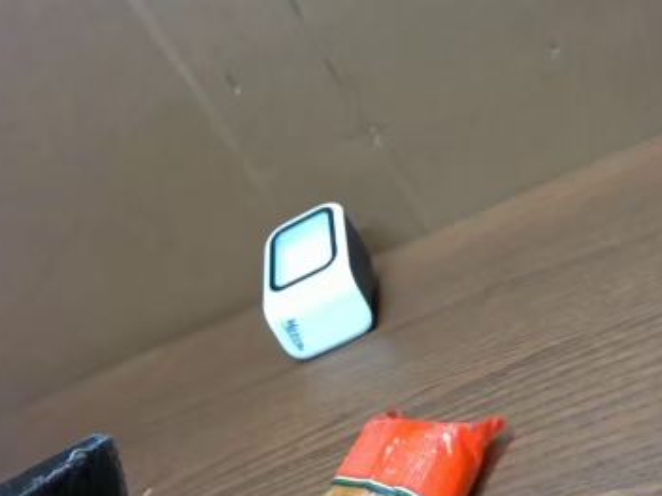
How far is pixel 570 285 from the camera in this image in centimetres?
43.5

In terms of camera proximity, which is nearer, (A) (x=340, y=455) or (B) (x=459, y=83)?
(A) (x=340, y=455)

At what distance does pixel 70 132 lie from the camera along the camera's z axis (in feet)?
2.36

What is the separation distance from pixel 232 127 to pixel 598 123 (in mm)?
375

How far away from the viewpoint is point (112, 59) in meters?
0.66

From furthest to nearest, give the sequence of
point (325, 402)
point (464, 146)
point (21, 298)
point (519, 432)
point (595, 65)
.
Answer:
point (21, 298), point (464, 146), point (595, 65), point (325, 402), point (519, 432)

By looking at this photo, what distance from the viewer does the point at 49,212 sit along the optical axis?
0.79 metres

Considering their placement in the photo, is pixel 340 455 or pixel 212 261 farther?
pixel 212 261

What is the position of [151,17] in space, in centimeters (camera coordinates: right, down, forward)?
(-17.2, -22.6, 62.8)

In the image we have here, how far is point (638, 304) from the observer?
37.5 cm

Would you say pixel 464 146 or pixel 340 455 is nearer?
pixel 340 455

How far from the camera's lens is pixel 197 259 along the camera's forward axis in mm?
767

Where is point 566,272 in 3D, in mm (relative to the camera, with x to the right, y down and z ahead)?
(183, 19, 452)

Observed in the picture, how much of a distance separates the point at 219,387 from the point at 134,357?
27.9 cm

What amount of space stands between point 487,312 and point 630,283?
11.3cm

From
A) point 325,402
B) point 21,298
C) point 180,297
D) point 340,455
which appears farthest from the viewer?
point 21,298

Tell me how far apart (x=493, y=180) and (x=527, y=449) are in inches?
13.76

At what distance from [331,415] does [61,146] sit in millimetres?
464

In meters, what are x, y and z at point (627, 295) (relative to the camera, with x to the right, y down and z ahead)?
(0.200, 0.032, 0.388)

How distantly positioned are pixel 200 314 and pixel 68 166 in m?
0.23

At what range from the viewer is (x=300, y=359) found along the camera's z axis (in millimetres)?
570

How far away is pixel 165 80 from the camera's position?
659 millimetres

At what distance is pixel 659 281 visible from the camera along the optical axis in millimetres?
380
